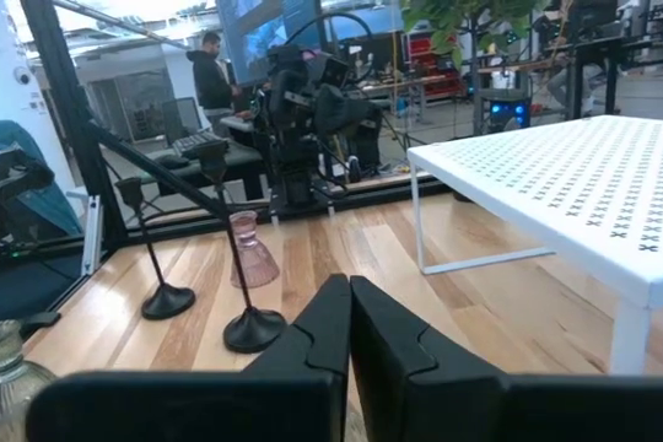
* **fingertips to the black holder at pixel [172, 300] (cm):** 44.6
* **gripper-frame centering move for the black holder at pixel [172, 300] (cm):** 18.8 left and 21.2 down
